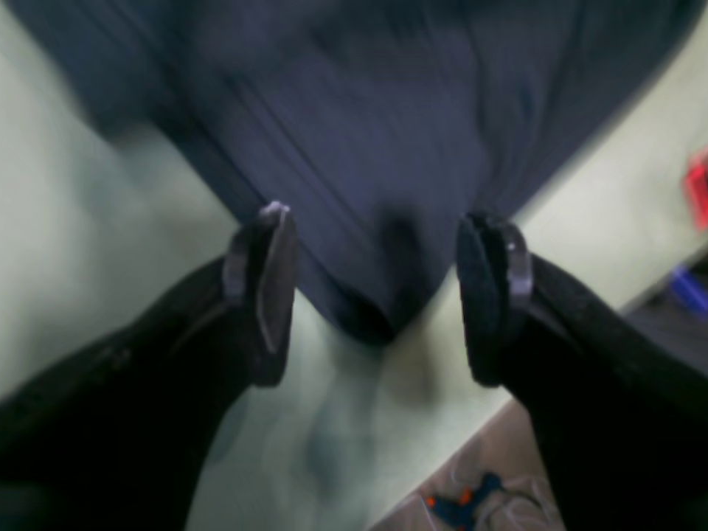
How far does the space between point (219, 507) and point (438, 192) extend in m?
0.144

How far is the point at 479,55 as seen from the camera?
0.158 meters

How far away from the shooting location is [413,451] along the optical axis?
0.547 ft

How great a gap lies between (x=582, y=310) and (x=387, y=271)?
93mm

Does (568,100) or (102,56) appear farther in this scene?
(568,100)

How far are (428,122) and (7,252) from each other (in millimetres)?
144

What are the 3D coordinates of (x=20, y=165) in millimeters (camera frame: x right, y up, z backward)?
(-96, 29, -122)

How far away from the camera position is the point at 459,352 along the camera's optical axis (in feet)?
0.551

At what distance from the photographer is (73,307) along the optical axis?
0.421ft

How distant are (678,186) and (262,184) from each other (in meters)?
0.206

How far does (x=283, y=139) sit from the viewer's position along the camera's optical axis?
142mm

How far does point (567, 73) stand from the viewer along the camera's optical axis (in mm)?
170

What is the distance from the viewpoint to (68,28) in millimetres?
123

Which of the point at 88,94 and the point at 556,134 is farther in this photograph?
the point at 556,134

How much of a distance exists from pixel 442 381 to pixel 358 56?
0.132 m

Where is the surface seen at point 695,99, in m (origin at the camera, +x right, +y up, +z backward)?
(0.176, 0.086, -0.193)

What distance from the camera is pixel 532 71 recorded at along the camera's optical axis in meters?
0.165

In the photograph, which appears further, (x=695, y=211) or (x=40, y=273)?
(x=695, y=211)

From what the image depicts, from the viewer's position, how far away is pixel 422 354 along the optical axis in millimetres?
163

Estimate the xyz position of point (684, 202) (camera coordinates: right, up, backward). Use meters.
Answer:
(0.173, 0.033, -0.197)

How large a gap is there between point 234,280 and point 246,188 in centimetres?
7.0
